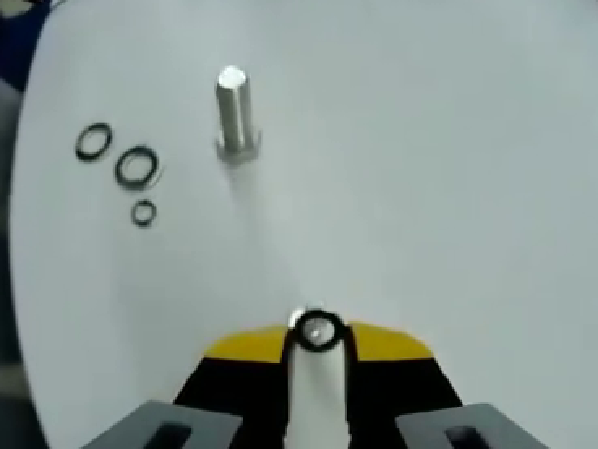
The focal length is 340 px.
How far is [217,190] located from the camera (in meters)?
0.219

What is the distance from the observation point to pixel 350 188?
227 millimetres

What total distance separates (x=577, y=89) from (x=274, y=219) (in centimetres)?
41.1

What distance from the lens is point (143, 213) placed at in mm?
209

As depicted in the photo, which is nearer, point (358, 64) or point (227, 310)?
point (227, 310)

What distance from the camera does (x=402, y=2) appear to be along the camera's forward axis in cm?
32.3

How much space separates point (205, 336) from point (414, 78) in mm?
262

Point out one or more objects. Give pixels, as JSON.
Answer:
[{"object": "small ring", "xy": [316, 333]}]

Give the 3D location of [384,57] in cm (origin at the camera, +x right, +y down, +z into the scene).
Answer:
(7.9, -15.1, 28.0)

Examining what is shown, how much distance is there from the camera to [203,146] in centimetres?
23.1

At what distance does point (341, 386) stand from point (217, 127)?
0.629 feet

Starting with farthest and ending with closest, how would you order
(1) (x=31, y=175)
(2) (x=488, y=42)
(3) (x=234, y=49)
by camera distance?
(2) (x=488, y=42), (3) (x=234, y=49), (1) (x=31, y=175)

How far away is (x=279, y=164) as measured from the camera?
23.0cm

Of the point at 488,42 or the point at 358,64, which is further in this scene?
the point at 488,42

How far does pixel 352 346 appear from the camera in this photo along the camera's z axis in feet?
0.313

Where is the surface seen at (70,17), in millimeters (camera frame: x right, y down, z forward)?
(-278, -233, 285)

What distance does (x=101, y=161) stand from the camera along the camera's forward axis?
0.221 m

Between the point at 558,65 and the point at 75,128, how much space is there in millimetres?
546
